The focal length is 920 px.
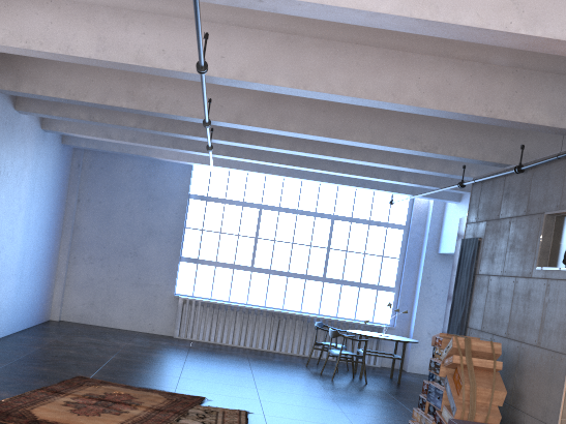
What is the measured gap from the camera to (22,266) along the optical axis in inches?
597

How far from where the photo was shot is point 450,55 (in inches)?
352

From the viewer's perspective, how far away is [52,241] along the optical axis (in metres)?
17.6

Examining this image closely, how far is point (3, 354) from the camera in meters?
12.4

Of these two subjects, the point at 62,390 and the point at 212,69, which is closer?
the point at 212,69

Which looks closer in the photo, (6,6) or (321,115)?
(6,6)

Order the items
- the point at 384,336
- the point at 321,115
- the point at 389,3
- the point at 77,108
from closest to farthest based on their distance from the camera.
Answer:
the point at 389,3 < the point at 321,115 < the point at 77,108 < the point at 384,336

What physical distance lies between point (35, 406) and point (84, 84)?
4.52m

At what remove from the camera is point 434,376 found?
10.6 m

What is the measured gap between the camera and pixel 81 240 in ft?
61.7

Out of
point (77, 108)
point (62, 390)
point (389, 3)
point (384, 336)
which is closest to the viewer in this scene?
point (389, 3)

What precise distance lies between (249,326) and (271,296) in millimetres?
843

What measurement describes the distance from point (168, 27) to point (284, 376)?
7.40 m

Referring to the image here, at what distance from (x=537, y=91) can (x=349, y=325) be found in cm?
1066

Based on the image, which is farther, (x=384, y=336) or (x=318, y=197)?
(x=318, y=197)

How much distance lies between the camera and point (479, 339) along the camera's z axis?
10.5 metres

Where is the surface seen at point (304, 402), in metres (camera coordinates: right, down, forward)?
(0.30, 2.56, 12.15)

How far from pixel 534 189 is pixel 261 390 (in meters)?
4.74

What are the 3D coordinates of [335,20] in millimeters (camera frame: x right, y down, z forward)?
(350, -1293, 6400)

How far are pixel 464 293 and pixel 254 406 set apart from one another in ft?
10.7

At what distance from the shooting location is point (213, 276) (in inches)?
751

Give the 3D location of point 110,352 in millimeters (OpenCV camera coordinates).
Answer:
(-2785, 2254, 14518)

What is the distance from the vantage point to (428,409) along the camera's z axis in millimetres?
10494
